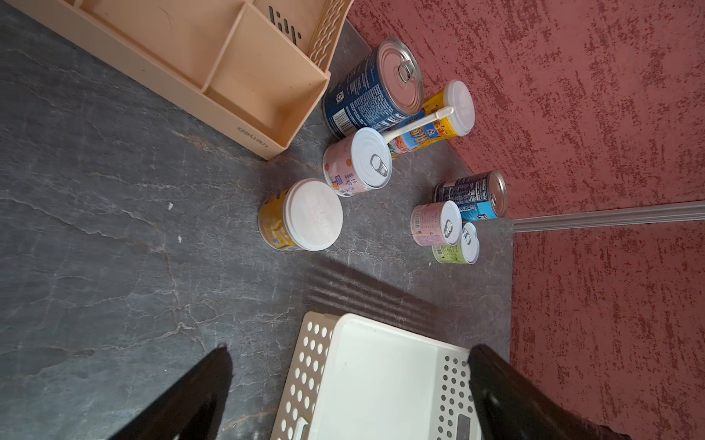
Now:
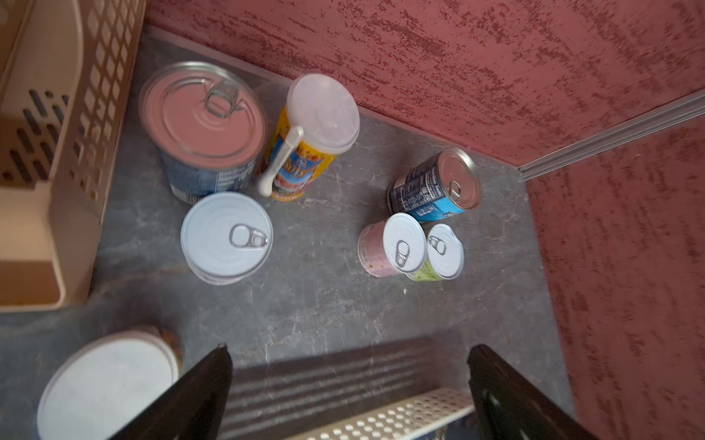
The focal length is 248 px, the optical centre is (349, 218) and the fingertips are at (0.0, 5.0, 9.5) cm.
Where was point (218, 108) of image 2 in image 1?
[403, 75]
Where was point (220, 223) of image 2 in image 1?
[369, 148]
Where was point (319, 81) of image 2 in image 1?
[463, 87]
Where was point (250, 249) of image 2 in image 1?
[378, 174]
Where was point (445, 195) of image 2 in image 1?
[488, 200]
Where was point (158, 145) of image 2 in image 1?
[379, 74]
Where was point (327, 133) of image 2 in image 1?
[462, 119]
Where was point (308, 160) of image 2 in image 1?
[436, 132]
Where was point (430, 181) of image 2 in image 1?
[480, 187]
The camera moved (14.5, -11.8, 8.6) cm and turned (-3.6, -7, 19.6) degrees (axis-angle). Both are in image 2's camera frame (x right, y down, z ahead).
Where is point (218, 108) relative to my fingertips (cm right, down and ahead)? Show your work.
Match in image 1: (403, 75)
Lens distortion: small
Corrected for the turn = (403, 75) rotated by (3.6, 7, -19.6) degrees = (380, 34)
Parallax in x = 380 - 218 = 162 px
Pixels from centre = 380 - 349 = 31 px
Depth = (focal length · move right - pixels from centre · move ahead) / parallax = (248 · 14.5 - 31 · 8.6) / 162 = (3596 - 266.6) / 162 = 3329.4 / 162 = 20.6 cm
Right of the camera ≈ -10.9 cm
Down from the camera ≈ -8.6 cm
Offset = (right, down, depth) - fingertips = (-10.9, -8.6, 20.6) - (0.0, 5.0, 9.5) = (-10.9, -13.6, 11.1) cm
If I closed now, would that point be between the fingertips? no
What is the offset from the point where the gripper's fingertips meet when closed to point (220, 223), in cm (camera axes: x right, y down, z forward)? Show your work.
Match in image 1: (369, 148)
Lens distortion: small
Corrected for the turn = (369, 148) rotated by (3.6, 7, -19.6) degrees = (372, 122)
Parallax in x = 372 - 220 = 152 px
Pixels from centre = 372 - 349 = 23 px
Depth = (focal length · move right - pixels from centre · move ahead) / parallax = (248 · 14.5 - 23 · 8.6) / 152 = (3596 - 197.8) / 152 = 3398.2 / 152 = 22.4 cm
Right of the camera = (x - centre x) · depth / focal length = (220 - 349) · 22.4 / 248 = -11.7 cm
Down from the camera = (y - centre y) · depth / focal length = (223 - 218) · 22.4 / 248 = 0.5 cm
Offset = (right, down, depth) - fingertips = (-11.7, 0.5, 22.4) - (0.0, 5.0, 9.5) = (-11.7, -4.5, 12.9) cm
If I closed now, would that point be between the fingertips? no
